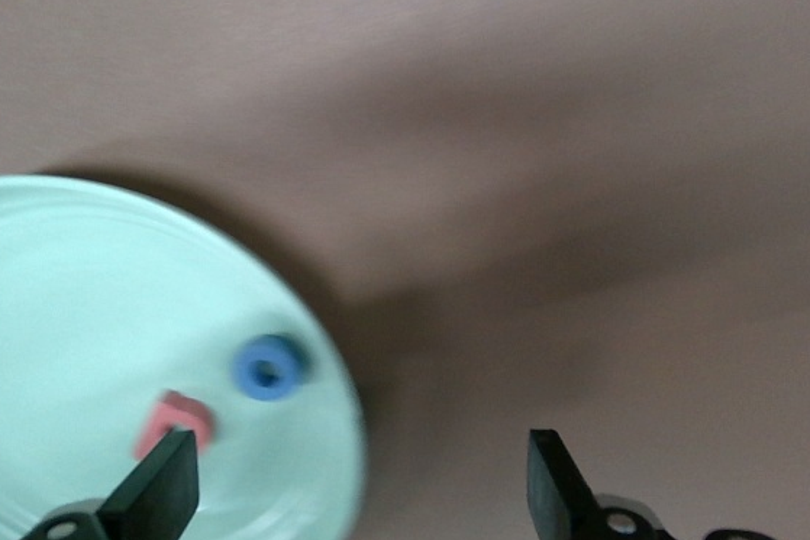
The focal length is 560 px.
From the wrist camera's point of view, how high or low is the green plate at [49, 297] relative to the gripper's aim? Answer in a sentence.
The up/down move of the end effector in its own frame that lines it up with the green plate at [49, 297] is 3.4 cm up.
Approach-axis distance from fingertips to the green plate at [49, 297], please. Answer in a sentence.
Along the tool axis, the green plate at [49, 297] sits beyond the tool tip by 4.2 cm.
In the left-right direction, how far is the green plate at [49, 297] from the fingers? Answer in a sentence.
Measured left/right from the fingertips, the green plate at [49, 297] sits 11.8 cm to the left.
